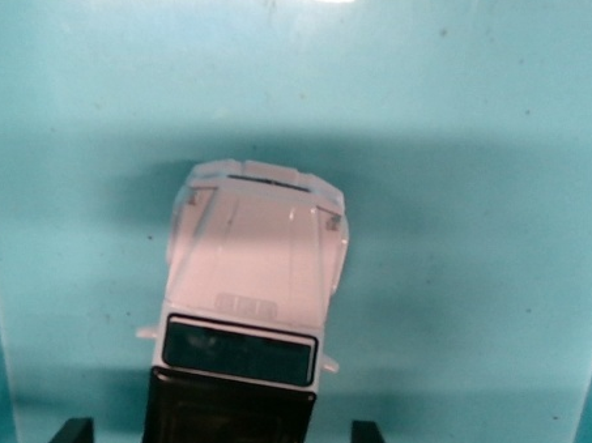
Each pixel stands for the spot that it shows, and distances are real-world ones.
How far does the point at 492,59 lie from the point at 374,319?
91 millimetres

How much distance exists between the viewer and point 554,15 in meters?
0.156

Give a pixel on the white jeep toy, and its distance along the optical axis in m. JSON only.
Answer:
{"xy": [250, 331], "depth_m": 0.127}

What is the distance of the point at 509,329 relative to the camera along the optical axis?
18.3cm

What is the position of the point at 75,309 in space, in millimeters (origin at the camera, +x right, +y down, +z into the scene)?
(-78, 31, 171)

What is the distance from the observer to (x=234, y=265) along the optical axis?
12.8 cm

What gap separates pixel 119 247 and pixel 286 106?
72 mm

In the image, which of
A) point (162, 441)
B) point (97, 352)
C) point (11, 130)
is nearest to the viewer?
point (162, 441)

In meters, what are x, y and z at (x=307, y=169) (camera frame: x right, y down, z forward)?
(0.003, -0.016, 0.163)

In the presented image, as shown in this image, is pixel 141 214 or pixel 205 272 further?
pixel 141 214

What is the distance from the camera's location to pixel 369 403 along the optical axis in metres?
0.188

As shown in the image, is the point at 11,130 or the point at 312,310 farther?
the point at 11,130

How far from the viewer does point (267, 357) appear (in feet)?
0.415

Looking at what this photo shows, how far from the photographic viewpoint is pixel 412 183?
0.167 meters

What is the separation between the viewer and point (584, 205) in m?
0.172

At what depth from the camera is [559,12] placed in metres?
0.156

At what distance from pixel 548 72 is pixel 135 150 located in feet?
0.420

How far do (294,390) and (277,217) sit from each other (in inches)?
1.73
